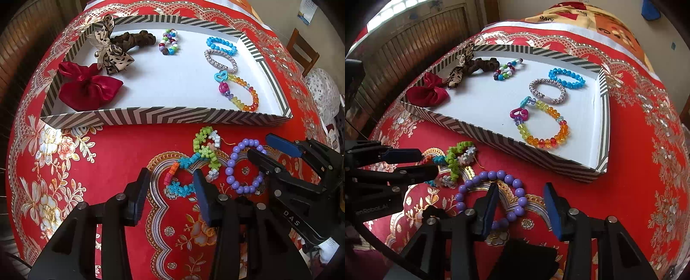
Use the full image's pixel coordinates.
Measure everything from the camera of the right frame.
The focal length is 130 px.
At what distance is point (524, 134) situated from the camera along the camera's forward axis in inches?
5.76

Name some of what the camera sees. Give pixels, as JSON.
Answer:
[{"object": "window", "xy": [391, 13]}, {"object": "red tablecloth", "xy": [647, 151]}]

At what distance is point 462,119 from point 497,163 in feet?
0.282

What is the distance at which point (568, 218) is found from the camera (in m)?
0.072

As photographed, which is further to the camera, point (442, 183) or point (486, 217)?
point (442, 183)

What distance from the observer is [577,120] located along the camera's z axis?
6.35 inches

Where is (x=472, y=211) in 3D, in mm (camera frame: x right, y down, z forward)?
(-30, 38, 76)

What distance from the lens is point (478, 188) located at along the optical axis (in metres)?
0.130

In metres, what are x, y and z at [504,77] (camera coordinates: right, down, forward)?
(-0.026, -0.133, 0.205)

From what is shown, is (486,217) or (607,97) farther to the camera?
(607,97)

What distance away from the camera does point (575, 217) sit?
0.070 meters

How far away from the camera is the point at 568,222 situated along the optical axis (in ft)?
0.229

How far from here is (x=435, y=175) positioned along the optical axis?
126 millimetres

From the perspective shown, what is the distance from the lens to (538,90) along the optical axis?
0.620 ft

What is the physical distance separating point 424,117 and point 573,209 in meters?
0.221

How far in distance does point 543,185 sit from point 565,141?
57mm

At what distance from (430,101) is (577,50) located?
0.369 meters

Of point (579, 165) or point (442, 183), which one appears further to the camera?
point (442, 183)
